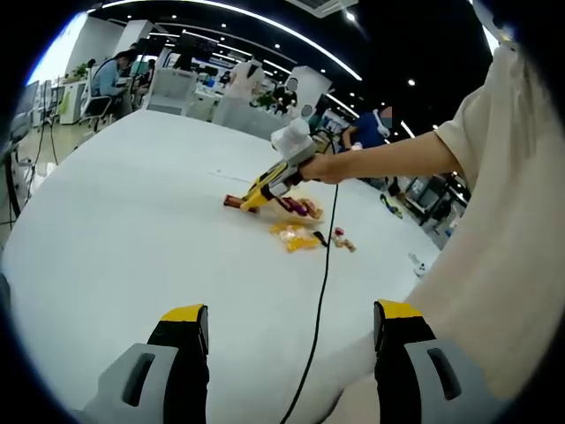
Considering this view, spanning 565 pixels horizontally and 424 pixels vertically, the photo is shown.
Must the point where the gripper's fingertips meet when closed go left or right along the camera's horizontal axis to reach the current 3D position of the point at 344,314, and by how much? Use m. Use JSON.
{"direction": "right", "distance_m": 0.109}

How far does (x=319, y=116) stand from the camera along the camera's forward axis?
364.1 cm

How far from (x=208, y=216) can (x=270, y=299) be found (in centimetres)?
19.4

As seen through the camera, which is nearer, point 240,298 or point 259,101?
point 240,298

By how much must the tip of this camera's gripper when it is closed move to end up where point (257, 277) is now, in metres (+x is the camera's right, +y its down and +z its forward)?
(-0.046, 0.047, 0.165)

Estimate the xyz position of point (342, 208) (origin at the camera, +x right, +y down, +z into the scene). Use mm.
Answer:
(225, -35, 741)

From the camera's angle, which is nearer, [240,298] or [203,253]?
[240,298]

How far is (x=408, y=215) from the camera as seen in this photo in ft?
5.202

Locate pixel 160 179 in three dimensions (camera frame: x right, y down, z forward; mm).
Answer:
(-289, -86, 347)

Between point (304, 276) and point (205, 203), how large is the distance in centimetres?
25.0

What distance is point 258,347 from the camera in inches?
7.71

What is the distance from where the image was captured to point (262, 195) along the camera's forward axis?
1.235 ft

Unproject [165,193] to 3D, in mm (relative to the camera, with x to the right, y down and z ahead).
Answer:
(-253, -49, 326)

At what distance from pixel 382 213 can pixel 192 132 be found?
110.9 cm

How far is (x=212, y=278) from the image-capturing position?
0.247 m

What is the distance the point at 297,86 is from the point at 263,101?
284.0 centimetres

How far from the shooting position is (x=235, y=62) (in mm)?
4397

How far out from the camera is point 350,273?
1.361ft

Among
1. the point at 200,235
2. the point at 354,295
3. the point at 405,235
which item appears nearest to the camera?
the point at 200,235

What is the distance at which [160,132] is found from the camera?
52.4cm

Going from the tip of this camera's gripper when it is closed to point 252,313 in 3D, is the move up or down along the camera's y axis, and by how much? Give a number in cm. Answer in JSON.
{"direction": "down", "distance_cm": 8.3}

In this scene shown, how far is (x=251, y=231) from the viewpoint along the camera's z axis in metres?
0.371

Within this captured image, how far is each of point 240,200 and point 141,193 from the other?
0.225 m

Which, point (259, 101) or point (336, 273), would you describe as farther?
point (259, 101)

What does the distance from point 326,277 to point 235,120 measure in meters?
1.074

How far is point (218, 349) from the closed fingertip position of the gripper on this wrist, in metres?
0.140

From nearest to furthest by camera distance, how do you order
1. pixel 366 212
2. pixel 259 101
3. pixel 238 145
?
pixel 238 145, pixel 366 212, pixel 259 101
